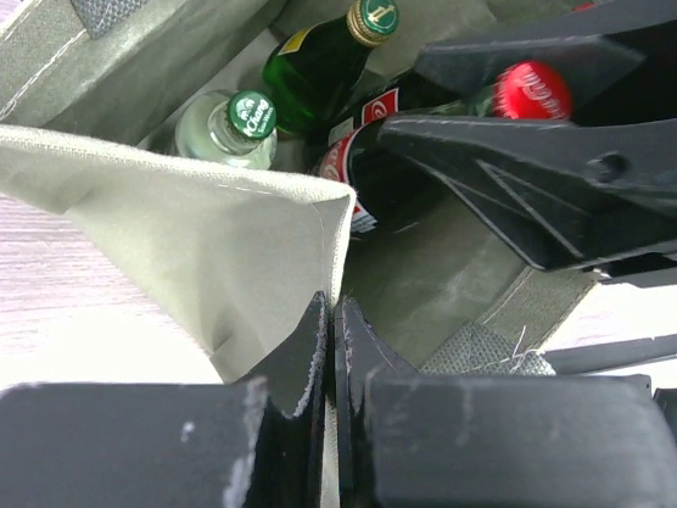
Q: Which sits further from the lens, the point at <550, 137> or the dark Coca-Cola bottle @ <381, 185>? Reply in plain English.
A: The dark Coca-Cola bottle @ <381, 185> is the more distant one.
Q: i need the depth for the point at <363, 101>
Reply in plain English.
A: 12.9 inches or so.
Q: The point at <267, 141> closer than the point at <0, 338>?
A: Yes
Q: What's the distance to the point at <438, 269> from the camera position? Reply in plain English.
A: It's 9.8 inches away.
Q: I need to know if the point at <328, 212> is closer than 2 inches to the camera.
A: No
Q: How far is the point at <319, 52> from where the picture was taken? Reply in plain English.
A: Estimated at 12.0 inches.
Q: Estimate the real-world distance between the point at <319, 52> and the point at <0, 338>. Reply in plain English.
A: It's about 11.9 inches.
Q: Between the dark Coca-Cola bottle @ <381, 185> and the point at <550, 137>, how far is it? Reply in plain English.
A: That's roughly 5.1 inches.
